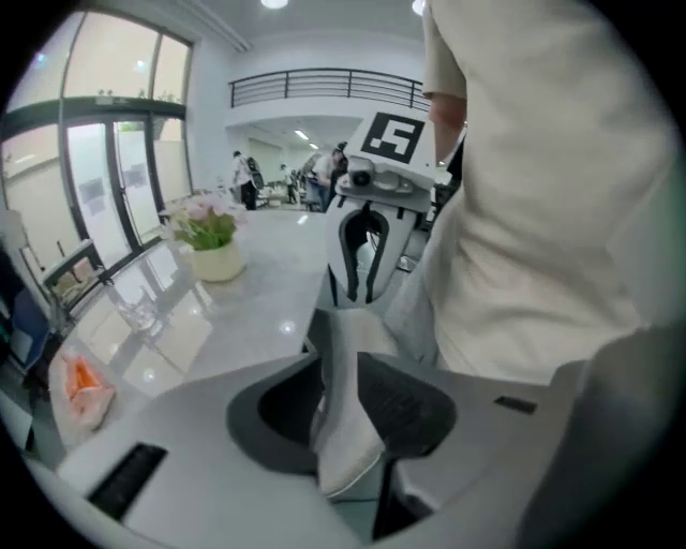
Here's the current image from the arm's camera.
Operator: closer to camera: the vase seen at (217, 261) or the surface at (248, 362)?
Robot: surface at (248, 362)
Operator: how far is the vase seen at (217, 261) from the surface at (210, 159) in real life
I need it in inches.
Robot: 177.6
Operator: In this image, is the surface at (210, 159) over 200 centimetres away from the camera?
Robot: Yes
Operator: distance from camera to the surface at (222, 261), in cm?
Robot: 30.6
